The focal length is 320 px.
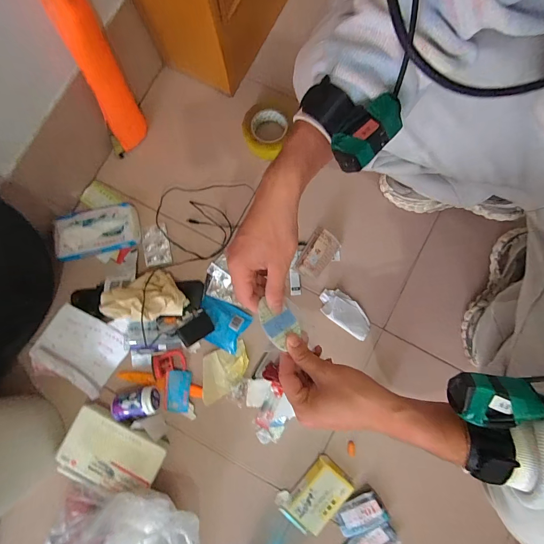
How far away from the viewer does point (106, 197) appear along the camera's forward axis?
2.356 ft

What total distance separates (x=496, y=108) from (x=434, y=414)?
0.331m

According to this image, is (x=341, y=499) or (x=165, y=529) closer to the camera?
(x=165, y=529)

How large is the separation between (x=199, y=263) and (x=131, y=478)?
1.455ft

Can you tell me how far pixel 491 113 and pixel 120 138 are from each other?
0.678 meters

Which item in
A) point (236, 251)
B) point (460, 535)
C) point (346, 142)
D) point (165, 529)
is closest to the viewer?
point (346, 142)

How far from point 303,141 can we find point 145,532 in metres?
0.643

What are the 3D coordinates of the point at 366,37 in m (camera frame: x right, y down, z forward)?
(0.085, -0.210, 0.282)

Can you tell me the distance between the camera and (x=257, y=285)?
15.17 inches

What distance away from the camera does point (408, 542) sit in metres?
0.608

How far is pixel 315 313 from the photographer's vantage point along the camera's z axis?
69.8 centimetres

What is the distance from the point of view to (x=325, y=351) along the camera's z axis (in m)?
0.690

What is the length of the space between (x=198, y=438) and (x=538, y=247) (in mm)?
686

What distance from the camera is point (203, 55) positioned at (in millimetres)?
657

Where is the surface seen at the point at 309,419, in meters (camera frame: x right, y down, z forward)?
(0.037, 0.145, 0.309)

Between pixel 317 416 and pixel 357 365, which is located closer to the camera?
pixel 317 416

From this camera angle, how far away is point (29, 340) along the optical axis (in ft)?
2.205

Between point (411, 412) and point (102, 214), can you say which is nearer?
point (411, 412)

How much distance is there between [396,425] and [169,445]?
52.2cm

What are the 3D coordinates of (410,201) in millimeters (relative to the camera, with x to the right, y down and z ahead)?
(299, -152, 683)

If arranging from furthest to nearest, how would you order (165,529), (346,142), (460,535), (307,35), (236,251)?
(307,35) > (460,535) > (165,529) > (236,251) > (346,142)

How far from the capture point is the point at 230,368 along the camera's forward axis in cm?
66.6

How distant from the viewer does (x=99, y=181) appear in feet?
2.376
